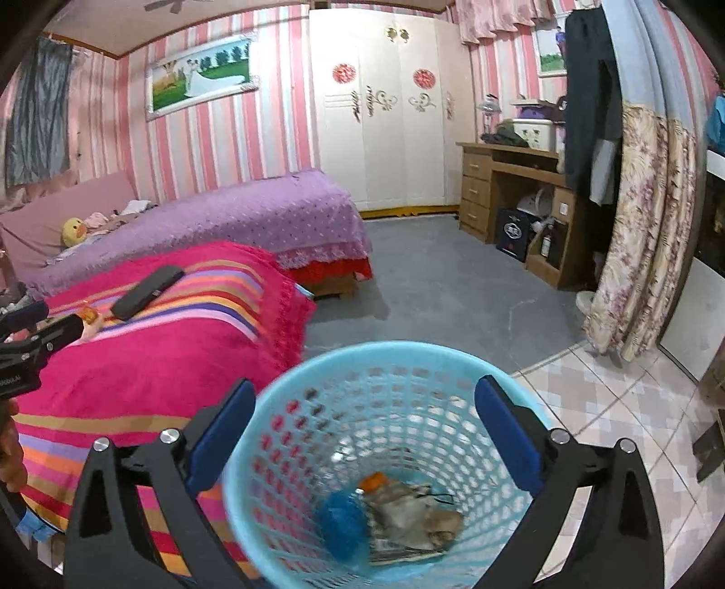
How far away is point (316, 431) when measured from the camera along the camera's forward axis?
271 millimetres

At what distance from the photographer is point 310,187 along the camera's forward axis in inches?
51.89

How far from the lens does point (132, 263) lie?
0.481 meters

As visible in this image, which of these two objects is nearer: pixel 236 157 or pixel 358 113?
pixel 358 113

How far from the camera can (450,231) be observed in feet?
7.051

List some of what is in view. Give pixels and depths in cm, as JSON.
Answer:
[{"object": "blue basket", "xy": [290, 389], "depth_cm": 23.7}]

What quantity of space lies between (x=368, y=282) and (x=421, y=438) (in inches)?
46.61

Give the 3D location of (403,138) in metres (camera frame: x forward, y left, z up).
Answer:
(2.226, -0.370, 1.446)

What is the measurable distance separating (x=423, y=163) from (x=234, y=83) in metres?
2.151

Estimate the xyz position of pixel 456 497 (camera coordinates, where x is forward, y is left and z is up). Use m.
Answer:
(0.286, -0.123, -0.266)

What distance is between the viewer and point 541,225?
55.47 inches

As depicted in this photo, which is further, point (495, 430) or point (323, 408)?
point (323, 408)

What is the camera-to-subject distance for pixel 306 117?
2442 millimetres

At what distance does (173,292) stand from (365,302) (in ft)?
3.219

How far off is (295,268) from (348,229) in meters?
0.277

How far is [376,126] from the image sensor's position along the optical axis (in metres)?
2.125

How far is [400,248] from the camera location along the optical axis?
6.165 ft

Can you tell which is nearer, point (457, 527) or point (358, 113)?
point (457, 527)
